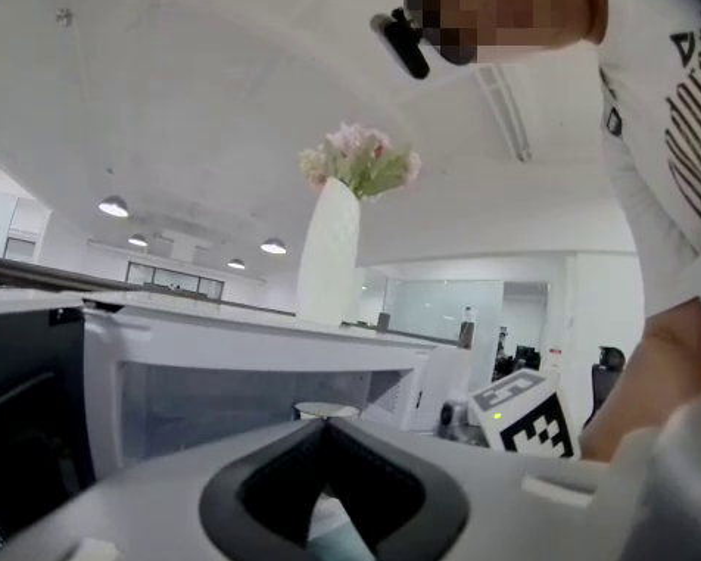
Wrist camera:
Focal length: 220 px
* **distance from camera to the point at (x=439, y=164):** 322 cm
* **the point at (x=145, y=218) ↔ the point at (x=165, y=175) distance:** 206 cm
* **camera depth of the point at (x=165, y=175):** 351 cm
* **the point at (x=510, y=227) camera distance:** 250 cm
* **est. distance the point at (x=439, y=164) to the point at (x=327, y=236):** 370 cm
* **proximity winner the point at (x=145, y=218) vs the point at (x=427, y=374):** the point at (x=427, y=374)
